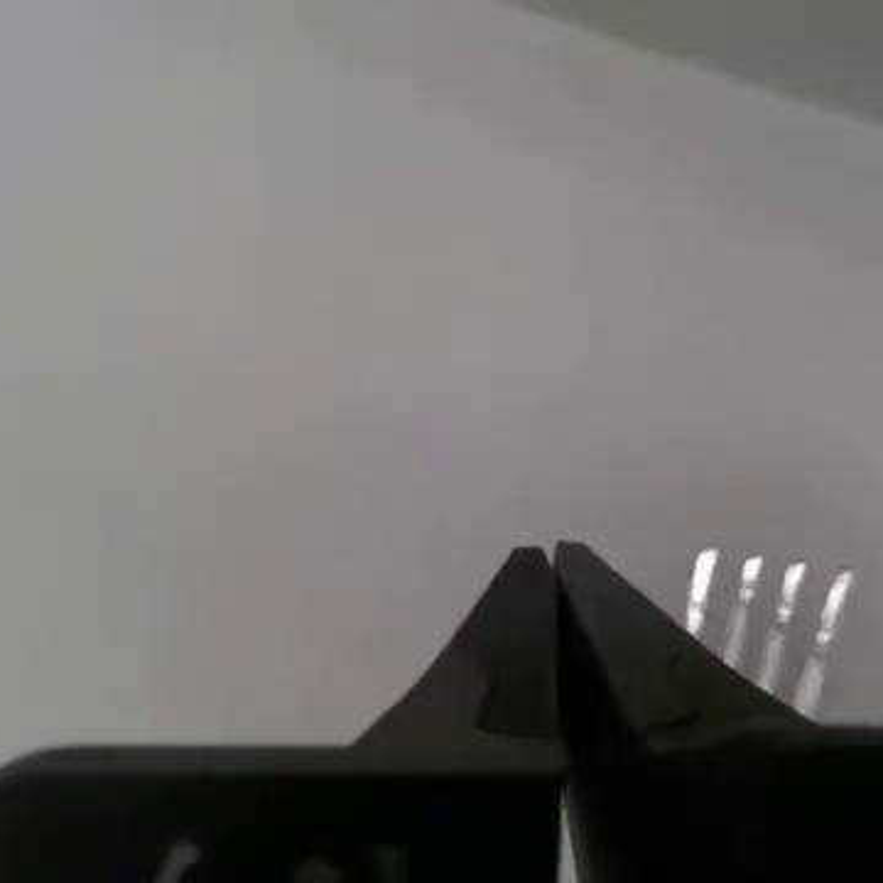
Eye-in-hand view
TCP approach offset of the fork located at (776, 641): 0.025 m
the fork located at (776, 641) vertical displacement from end effector boresight, wrist camera: Down: 0.027 m
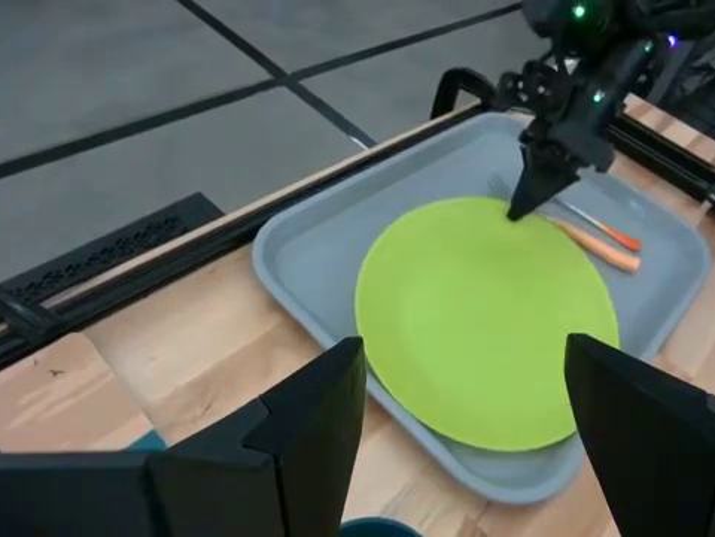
TCP approach offset of the tray located at (315, 239): 0.395 m
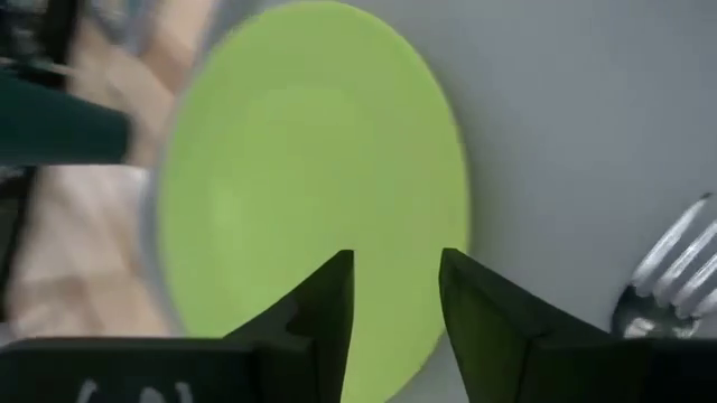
TCP approach offset of the fork located at (655, 312): 0.018 m
